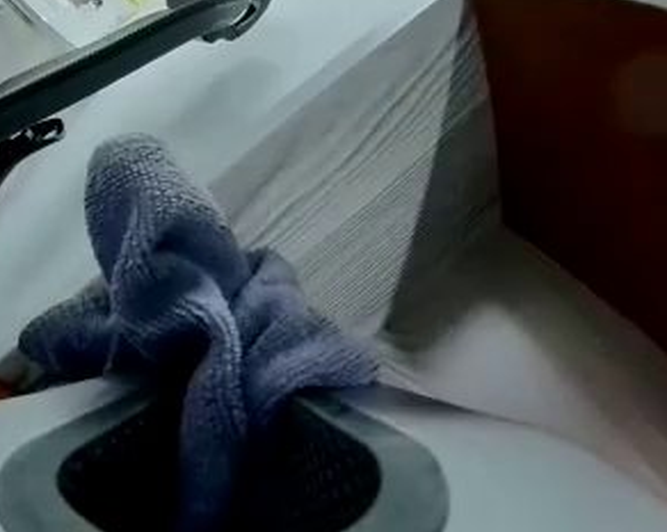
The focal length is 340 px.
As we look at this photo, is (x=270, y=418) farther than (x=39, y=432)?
Yes

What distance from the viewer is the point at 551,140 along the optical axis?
118 mm

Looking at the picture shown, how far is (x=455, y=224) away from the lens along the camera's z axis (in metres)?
0.168

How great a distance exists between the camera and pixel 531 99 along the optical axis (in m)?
0.110

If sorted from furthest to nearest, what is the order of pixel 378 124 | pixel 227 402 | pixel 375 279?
pixel 375 279
pixel 378 124
pixel 227 402

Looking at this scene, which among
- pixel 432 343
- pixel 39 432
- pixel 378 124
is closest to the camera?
pixel 39 432

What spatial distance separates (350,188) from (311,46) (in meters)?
0.427

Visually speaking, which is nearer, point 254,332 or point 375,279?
point 254,332

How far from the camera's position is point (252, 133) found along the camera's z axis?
87 mm

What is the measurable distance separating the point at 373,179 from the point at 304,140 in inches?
1.30

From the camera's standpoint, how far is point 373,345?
189 millimetres

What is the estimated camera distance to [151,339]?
81 mm

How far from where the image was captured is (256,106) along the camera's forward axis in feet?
1.312

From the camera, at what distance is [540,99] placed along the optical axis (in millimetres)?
107

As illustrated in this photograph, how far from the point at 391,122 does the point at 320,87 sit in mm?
29

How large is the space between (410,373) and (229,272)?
0.115m

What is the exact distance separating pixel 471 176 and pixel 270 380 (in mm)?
119

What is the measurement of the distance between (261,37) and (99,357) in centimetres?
63.0

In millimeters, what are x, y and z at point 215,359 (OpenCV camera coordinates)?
(-27, 23, 81)

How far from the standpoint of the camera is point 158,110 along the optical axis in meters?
0.529

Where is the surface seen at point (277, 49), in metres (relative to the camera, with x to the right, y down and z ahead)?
(-0.073, -0.338, 0.477)

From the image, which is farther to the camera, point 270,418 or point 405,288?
point 405,288

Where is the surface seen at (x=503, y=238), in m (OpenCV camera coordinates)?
(0.092, -0.012, 0.189)
